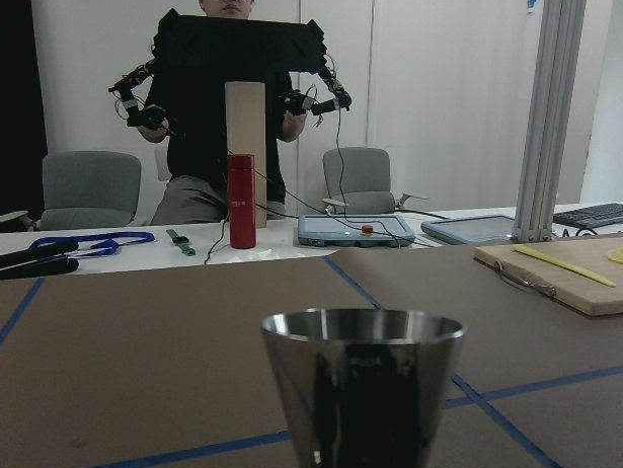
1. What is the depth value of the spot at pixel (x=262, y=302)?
0.57 m.
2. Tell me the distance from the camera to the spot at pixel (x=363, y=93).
2.71 m.
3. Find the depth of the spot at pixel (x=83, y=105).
2.28 m.
